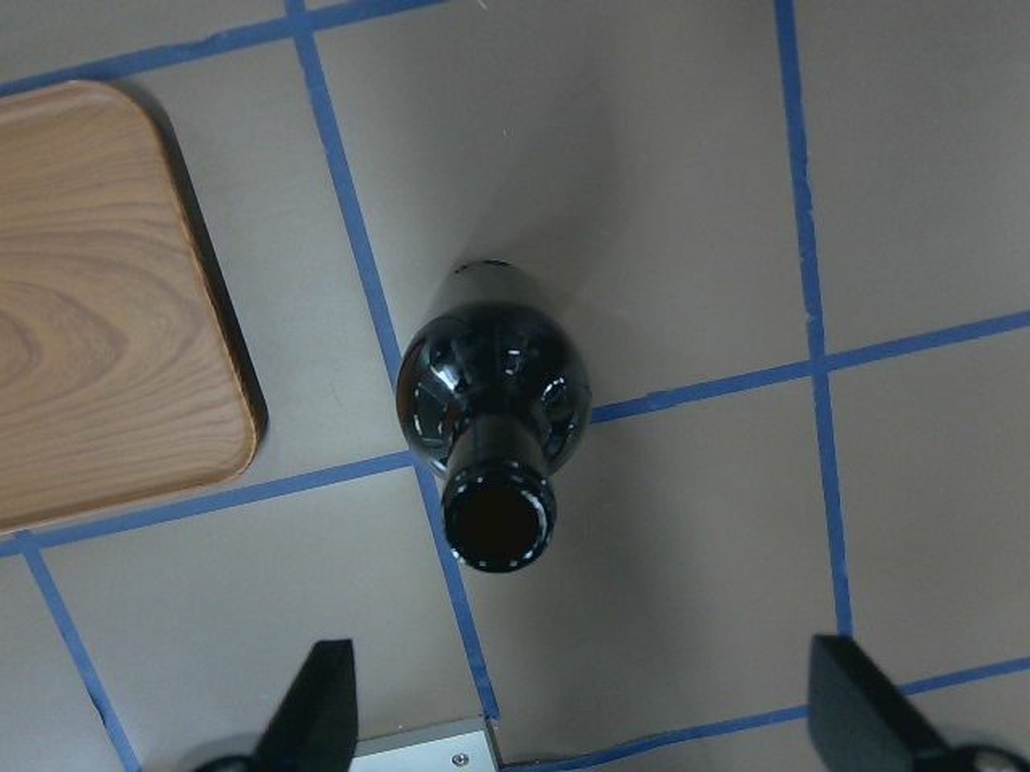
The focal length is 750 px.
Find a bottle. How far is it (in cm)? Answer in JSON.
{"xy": [491, 381], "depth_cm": 25.1}
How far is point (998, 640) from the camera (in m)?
0.505
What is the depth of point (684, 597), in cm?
48.2
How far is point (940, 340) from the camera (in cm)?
43.9
